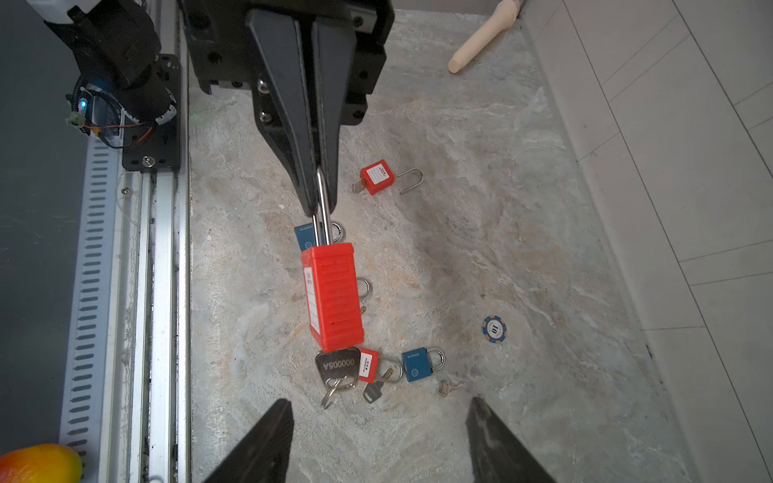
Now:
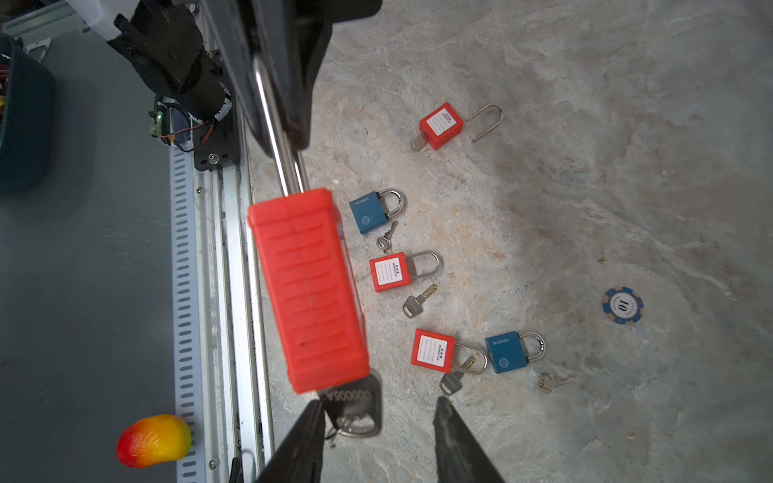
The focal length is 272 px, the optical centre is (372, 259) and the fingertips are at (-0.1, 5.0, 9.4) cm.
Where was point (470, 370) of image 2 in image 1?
[389, 380]
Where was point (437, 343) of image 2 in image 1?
[364, 357]
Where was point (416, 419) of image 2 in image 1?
[341, 426]
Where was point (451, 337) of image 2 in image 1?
[376, 352]
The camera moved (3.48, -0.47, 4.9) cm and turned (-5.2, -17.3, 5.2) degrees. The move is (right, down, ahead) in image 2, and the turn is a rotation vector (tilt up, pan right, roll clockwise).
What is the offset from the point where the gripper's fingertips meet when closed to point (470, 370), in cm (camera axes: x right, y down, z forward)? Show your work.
Match in image 1: (389, 380)
Lens distortion: small, but non-square pixels can throw off triangulation
Depth ~ 31.7 cm
Right of the camera ~ 11.5 cm
Down from the camera ~ 12.1 cm
Offset = (right, down, depth) - fingertips = (11.5, 12.1, 31.7) - (-0.1, 5.0, 9.4) = (11.6, 7.1, 22.3) cm
Between the fingers? no
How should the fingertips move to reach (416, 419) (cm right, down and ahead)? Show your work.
Match in image 1: (341, 426)
Lens distortion: small
Without the rotation = (341, 426) rotated by (5.2, 17.3, -5.2) degrees = (437, 395)
Parallax in y = 395 - 419 = -24 px
Pixels from centre = 395 - 259 = 136 px
Depth = (focal length * move down - pixels from centre * move ahead) / parallax = (272 * (-0.47) - 136 * 4.9) / (-24) = (-127.84 - 666.4) / (-24) = -794.24 / (-24) = 33.1 cm
Right of the camera ~ 5.4 cm
Down from the camera ~ 18.2 cm
Offset = (right, down, depth) - fingertips = (5.4, 18.2, 33.1) - (-0.1, 5.0, 9.4) = (5.5, 13.2, 23.7) cm
Between the fingers? no
